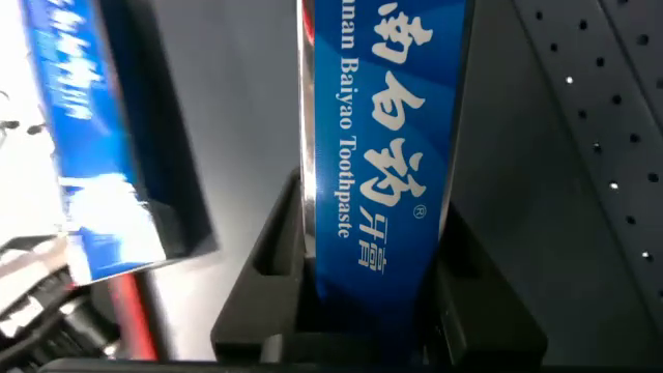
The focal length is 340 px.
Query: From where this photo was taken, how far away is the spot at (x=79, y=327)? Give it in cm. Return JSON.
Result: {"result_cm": 18.4}
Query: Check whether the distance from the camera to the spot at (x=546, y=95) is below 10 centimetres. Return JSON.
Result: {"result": false}
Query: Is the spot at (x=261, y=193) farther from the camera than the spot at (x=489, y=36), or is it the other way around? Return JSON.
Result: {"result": "spot at (x=489, y=36)"}
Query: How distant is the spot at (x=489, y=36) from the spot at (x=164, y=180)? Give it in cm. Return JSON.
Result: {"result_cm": 23.3}
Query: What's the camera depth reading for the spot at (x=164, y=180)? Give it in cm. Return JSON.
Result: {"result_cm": 19.6}
